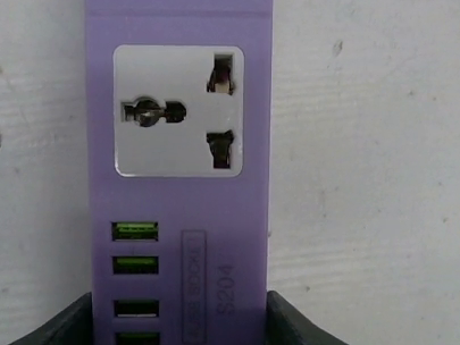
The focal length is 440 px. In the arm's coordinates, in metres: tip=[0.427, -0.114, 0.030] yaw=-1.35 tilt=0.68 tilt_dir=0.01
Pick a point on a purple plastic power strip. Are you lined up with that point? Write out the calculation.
Purple plastic power strip: at (211, 245)
Going straight down, the gripper lands at: (182, 296)
Offset right in the image ≈ 0.006 m
Offset up in the image ≈ 0.022 m
Image right, in the arm's axes = (cos(yaw), sin(yaw)) = (cos(-1.35), sin(-1.35)) = (0.219, -0.976)
Image up, in the arm's axes = (-sin(yaw), cos(yaw)) = (0.976, 0.219)
Move = offset right * image right + offset up * image up = 0.006 * (0.219, -0.976) + 0.022 * (0.976, 0.219) = (0.023, -0.001) m
New position = tip + move = (0.427, -0.114) + (0.023, -0.001) = (0.450, -0.115) m
Distance to move = sqrt(0.023^2 + (-0.001)^2) = 0.023 m
Lined up (within 0.02 m)? 0.023 >= 0.02, so no
